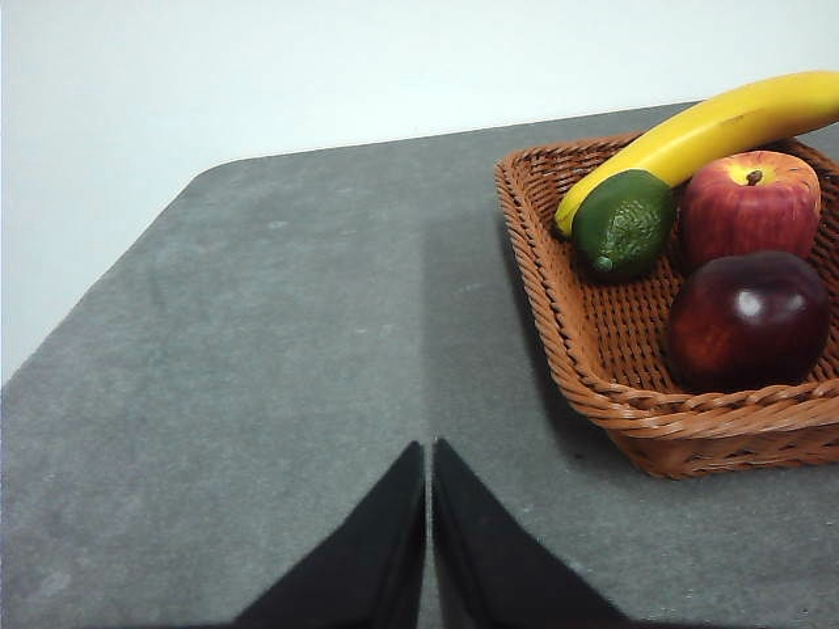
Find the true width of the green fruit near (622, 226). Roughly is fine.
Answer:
about 0.05 m
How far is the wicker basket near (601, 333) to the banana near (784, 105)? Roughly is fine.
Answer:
about 0.18 m
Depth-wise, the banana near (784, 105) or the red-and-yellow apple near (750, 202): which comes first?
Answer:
the red-and-yellow apple
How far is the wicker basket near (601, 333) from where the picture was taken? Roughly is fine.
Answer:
about 0.33 m
